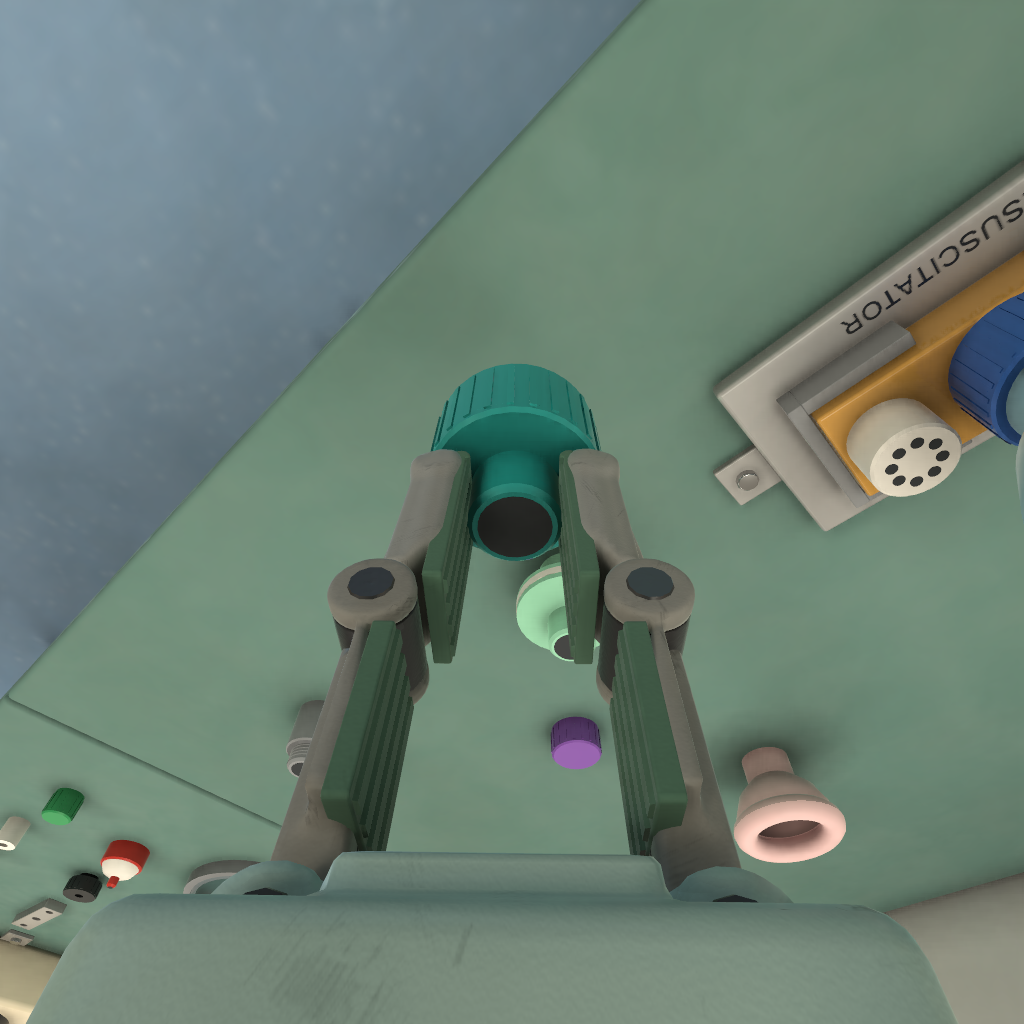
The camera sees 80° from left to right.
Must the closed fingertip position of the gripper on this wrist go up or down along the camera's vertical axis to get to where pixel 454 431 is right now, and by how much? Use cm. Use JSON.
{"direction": "up", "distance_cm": 2.3}

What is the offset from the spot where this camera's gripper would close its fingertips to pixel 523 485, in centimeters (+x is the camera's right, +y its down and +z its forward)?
(0.2, -1.0, -0.4)

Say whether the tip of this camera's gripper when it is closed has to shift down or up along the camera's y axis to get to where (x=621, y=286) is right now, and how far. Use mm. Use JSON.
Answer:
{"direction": "up", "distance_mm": 91}

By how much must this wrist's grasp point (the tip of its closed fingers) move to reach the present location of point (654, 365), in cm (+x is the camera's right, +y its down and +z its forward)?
(5.9, -6.5, 11.7)

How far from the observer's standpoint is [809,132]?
205 millimetres

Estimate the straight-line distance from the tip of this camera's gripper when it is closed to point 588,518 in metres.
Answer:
0.02

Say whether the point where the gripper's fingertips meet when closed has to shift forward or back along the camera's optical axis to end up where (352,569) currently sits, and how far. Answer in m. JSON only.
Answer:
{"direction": "back", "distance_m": 0.030}

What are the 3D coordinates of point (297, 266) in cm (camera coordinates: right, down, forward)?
(-34.6, -39.6, 98.2)

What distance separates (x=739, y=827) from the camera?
37.1cm

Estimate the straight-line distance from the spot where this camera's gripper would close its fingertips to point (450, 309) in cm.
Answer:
13.8

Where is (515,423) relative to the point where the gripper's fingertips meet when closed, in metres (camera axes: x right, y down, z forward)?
(0.000, -0.024, 0.004)

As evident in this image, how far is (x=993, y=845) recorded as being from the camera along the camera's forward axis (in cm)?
47.3

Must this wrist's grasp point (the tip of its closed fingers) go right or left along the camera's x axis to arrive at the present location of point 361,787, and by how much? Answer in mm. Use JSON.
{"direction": "left", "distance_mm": 19}

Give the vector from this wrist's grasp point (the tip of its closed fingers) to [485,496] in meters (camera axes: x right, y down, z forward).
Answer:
(-0.006, -0.007, -0.003)

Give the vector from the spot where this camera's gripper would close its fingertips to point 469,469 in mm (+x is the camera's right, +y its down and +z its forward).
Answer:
(-10, -14, 3)

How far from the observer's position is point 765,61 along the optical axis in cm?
19.4

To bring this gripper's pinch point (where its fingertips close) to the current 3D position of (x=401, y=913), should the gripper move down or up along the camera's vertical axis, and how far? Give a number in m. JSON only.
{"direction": "down", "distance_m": 0.029}

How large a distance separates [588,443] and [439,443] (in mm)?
35

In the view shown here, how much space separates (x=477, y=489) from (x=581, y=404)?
0.130 feet

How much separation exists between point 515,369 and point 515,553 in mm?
49
